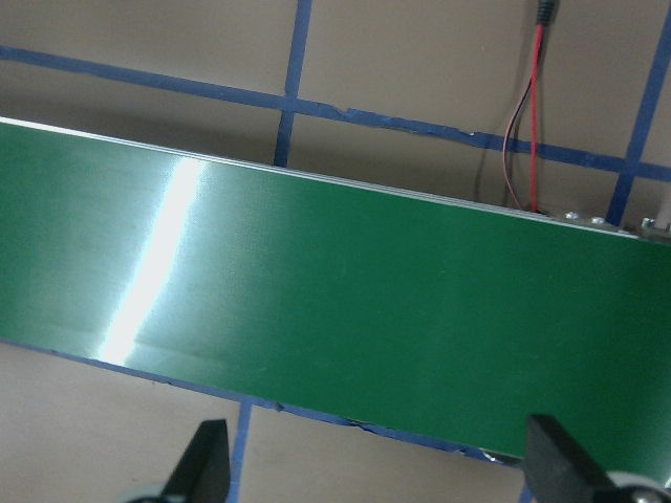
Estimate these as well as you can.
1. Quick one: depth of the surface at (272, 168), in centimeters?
I'd estimate 29.7 cm.
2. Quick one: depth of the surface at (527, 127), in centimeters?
I'd estimate 33.0 cm.
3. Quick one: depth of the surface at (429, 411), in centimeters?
I'd estimate 30.7 cm.
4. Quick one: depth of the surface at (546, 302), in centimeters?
I'd estimate 28.6 cm.
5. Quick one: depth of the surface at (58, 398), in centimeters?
I'd estimate 43.9 cm.
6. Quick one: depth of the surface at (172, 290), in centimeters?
I'd estimate 31.7 cm.
